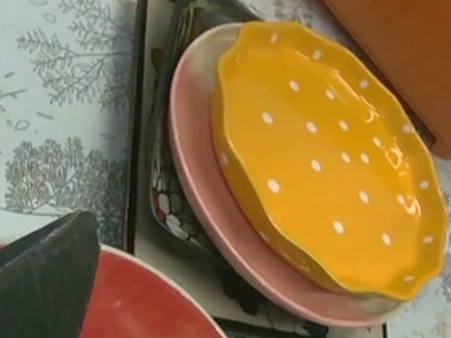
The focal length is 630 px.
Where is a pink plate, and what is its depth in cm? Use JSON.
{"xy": [255, 259], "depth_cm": 32.2}
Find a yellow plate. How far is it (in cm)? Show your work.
Pixel: (326, 163)
Opposite edges: (222, 55), (432, 276)
Size in pixels = √((432 − 222)² + (276 − 55)²) = 305 px
Real size ≈ 18.7 cm
Distance = focal length × real size / size in pixels = 630 × 18.7 / 305 = 38.6 cm
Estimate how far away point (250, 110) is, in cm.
37.1
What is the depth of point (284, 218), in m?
0.345
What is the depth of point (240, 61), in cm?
38.2
